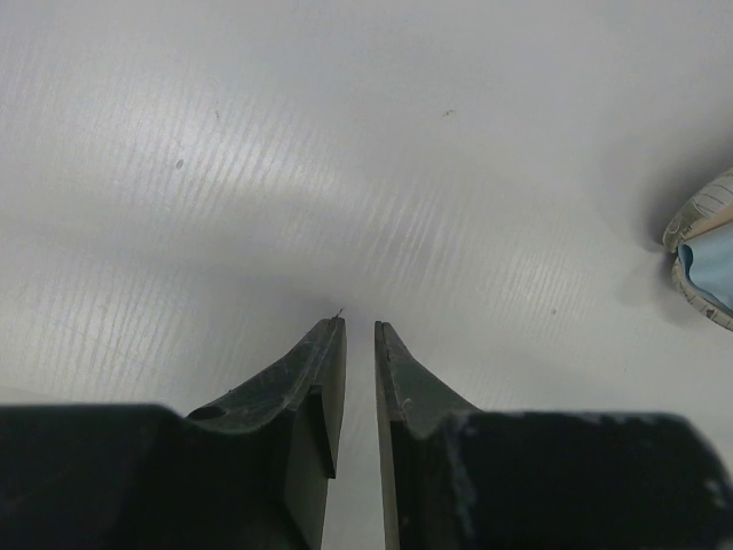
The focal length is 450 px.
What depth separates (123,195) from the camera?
0.568 feet

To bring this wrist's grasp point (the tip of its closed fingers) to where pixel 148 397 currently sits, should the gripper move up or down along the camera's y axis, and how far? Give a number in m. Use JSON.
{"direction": "down", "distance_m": 0.033}

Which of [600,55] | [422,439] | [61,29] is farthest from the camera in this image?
[600,55]

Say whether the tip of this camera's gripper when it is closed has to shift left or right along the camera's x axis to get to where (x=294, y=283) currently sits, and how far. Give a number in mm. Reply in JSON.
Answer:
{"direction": "left", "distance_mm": 29}

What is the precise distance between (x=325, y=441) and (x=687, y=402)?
25.5cm

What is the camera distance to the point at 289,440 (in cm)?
6.4

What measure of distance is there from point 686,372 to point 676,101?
15.4cm

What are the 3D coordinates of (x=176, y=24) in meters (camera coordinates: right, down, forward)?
(-0.074, -0.097, 0.170)

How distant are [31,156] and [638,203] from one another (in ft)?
0.908

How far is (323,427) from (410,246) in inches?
4.56

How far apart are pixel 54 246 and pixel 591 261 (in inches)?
9.64

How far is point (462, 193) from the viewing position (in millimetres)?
209

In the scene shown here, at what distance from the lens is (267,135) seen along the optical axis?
0.183 metres

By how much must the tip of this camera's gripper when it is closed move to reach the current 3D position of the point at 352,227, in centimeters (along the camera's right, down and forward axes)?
(-0.4, -3.9, 4.8)

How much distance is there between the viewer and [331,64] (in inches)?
7.32

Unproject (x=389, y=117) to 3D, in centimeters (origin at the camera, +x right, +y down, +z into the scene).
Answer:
(0.8, -7.1, 19.5)

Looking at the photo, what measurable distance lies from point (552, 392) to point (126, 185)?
225mm

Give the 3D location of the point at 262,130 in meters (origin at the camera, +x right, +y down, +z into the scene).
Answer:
(-0.044, -0.061, 0.183)

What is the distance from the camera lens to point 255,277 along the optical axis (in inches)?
7.50

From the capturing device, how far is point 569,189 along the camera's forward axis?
0.733 feet

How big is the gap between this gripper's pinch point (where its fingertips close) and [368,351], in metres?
0.062

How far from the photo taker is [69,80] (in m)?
0.163

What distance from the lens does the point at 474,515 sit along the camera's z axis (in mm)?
29

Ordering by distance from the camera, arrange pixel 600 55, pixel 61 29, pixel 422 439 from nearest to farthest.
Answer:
pixel 422 439 < pixel 61 29 < pixel 600 55

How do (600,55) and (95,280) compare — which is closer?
(95,280)

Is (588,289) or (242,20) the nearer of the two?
(242,20)
